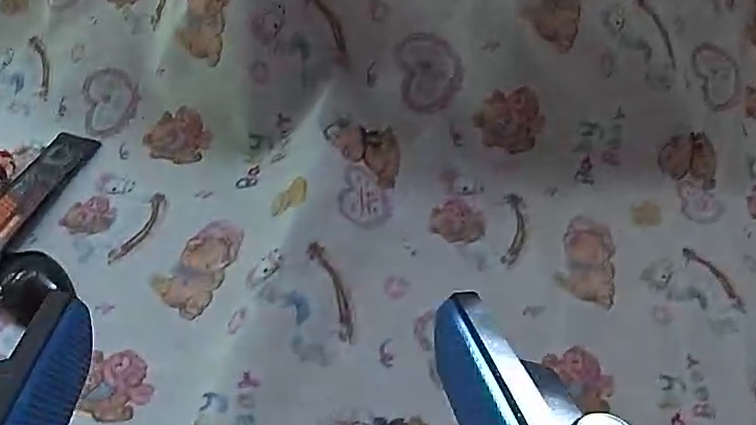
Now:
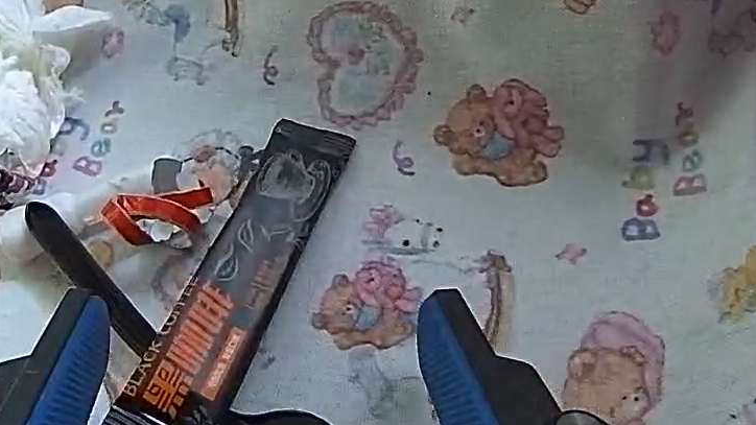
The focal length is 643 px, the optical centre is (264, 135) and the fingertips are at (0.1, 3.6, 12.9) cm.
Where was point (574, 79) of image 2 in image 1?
[213, 103]
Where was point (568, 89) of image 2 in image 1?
[210, 109]
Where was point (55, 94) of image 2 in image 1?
out of view
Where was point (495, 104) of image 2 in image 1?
[176, 122]
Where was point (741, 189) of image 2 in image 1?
[300, 152]
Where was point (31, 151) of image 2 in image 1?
out of view
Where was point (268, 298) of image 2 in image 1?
[36, 205]
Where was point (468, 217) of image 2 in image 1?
[151, 177]
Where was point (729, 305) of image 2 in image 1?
[277, 209]
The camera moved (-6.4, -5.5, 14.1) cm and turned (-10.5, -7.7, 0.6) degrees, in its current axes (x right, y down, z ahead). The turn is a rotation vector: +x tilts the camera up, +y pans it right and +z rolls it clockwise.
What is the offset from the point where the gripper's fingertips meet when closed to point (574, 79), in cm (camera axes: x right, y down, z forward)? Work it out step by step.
Match in image 1: (213, 103)
Lens distortion: too large to triangulate
Depth ~ 15.1 cm
Right of the camera ~ 8.0 cm
Down from the camera ~ -1.4 cm
Offset = (right, down, depth) - fingertips = (8.0, -1.4, 15.1) - (0.1, 3.6, 12.9) = (7.9, -5.0, 2.2) cm
Would closing now pinch that exact spot? no
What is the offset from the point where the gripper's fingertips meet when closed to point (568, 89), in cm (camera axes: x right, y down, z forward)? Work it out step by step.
Match in image 1: (210, 109)
Lens distortion: too large to triangulate
Depth ~ 15.3 cm
Right of the camera ~ 7.9 cm
Down from the camera ~ -1.2 cm
Offset = (right, down, depth) - fingertips = (7.9, -1.2, 15.3) - (0.1, 3.6, 12.9) = (7.8, -4.8, 2.4) cm
Would closing now pinch that exact spot? no
